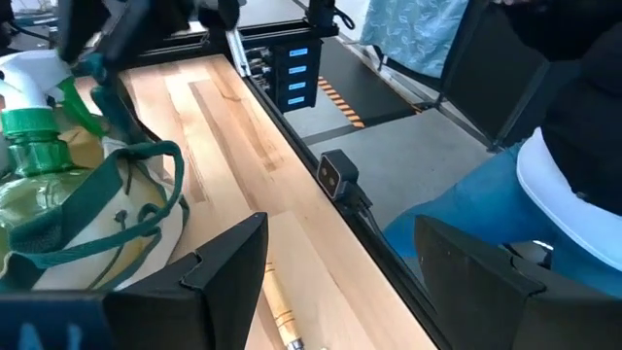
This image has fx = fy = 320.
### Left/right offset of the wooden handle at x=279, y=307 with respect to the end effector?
Left: 4.3 cm

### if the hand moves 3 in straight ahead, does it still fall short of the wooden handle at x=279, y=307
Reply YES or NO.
YES

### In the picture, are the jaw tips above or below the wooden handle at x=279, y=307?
Above

